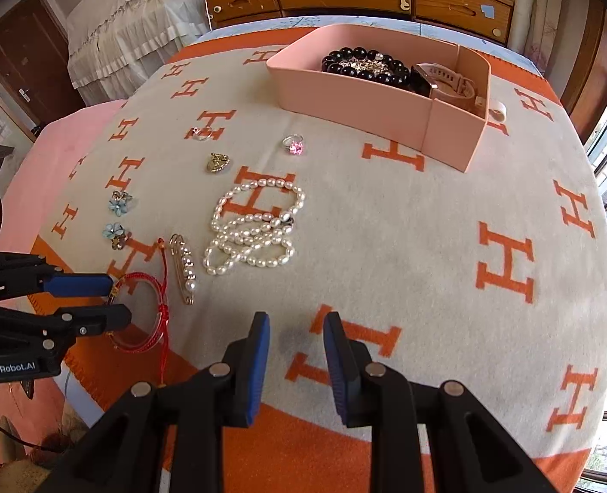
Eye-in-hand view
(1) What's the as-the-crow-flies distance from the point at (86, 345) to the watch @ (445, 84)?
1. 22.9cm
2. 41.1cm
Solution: 2.
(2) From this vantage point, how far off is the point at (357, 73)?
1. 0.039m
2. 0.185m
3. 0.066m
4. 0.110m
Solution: 2.
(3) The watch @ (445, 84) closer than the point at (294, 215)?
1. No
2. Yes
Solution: 1.
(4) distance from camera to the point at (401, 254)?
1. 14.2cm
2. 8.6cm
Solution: 1.
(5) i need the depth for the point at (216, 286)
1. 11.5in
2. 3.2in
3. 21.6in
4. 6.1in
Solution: 4.
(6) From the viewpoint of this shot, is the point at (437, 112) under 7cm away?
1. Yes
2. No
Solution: 2.
